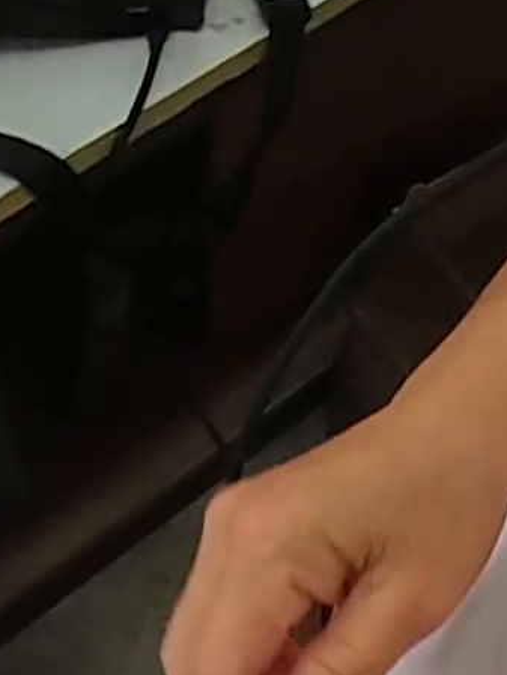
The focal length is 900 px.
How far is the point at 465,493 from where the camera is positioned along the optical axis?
0.238 meters

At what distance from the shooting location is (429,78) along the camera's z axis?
42.47 inches

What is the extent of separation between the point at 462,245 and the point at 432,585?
75.8 cm

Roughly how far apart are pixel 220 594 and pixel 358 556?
1.41 inches

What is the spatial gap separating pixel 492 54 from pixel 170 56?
628 mm

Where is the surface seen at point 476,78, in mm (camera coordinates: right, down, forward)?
(252, -294, 1096)

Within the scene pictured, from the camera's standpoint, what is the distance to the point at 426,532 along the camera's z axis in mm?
226

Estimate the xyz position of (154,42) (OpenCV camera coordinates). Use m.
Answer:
(-0.055, -0.158, 0.498)

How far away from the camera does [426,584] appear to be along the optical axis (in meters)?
0.224

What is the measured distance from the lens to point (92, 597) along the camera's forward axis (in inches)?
42.99

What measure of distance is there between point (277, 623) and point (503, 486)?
7.1 cm

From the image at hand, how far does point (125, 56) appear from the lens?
1.657ft

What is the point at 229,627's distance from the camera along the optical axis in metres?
0.220

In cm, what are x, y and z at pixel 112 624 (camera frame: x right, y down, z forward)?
(-17.6, 35.7, 107.7)

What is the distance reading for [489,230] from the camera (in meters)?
0.939

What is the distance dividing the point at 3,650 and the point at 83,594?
0.118 meters

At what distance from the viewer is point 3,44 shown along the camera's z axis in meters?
0.503
